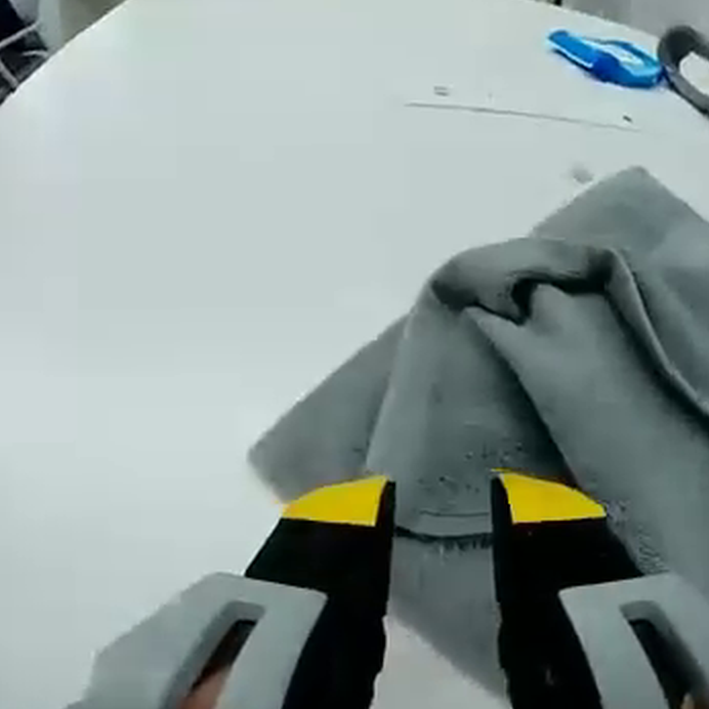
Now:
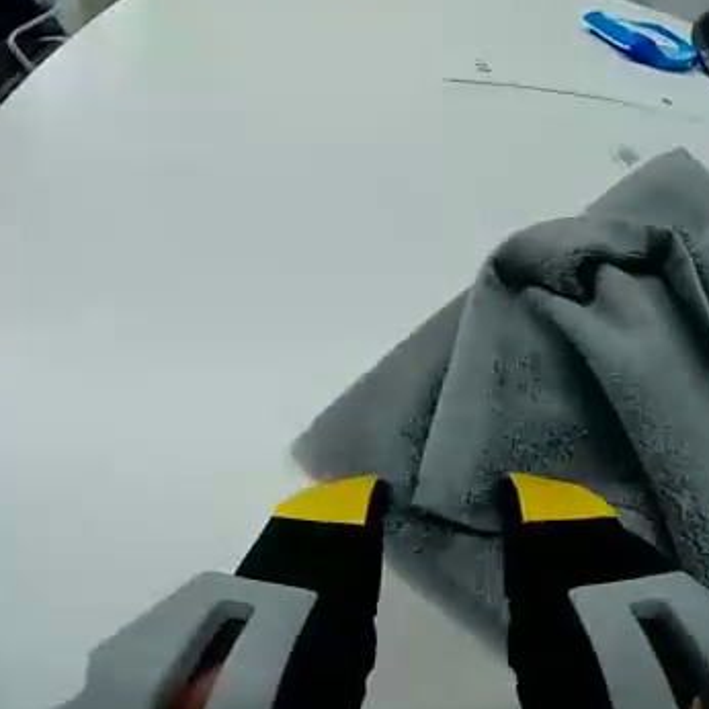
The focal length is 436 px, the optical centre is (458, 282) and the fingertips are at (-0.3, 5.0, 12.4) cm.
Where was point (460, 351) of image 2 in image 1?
[400, 369]
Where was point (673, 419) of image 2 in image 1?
[610, 433]
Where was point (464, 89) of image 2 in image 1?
[423, 112]
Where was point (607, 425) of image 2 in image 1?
[539, 438]
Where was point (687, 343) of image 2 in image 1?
[629, 359]
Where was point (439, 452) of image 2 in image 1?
[380, 464]
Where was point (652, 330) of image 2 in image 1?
[591, 348]
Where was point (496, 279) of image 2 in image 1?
[437, 300]
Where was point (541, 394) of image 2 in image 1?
[478, 409]
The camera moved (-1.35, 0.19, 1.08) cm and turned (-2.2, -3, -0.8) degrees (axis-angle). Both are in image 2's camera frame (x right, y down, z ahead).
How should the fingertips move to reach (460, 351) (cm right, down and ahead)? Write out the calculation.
Match in image 1: (400, 369)
Lens distortion: small
Corrected for the turn = (400, 369) rotated by (2.2, 3, 0.8) degrees = (422, 351)
Shift in x = 422 − 460 = -38 px
Pixels from centre = 422 − 458 = -36 px
Depth = (focal length × move right − pixels from centre × move ahead) / shift = (436 × (-1.35) − (-36) × 1.08) / (-38) = (-588.6 − (-38.88)) / (-38) = -549.72 / (-38) = 14.5 cm
Right of the camera = (x − centre x) × depth / focal length = (460 − 458) × 14.5 / 436 = 0.1 cm
Down from the camera = (y − centre y) × depth / focal length = (351 − 282) × 14.5 / 436 = 2.3 cm
From the fingertips = (right, down, depth) − fingertips = (0.1, 2.3, 14.5) − (-0.3, 5.0, 12.4) = (0.4, -2.7, 2.1) cm
Between the fingers? no
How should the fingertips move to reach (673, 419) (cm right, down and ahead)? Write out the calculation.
Match in image 1: (610, 433)
Lens distortion: too large to triangulate
Depth by eye ≈ 13.4 cm
Right of the camera ≈ 7.5 cm
Down from the camera ≈ 4.8 cm
From the fingertips = (right, down, depth) − fingertips = (7.5, 4.8, 13.4) − (-0.3, 5.0, 12.4) = (7.8, -0.2, 1.0) cm
Between the fingers? no
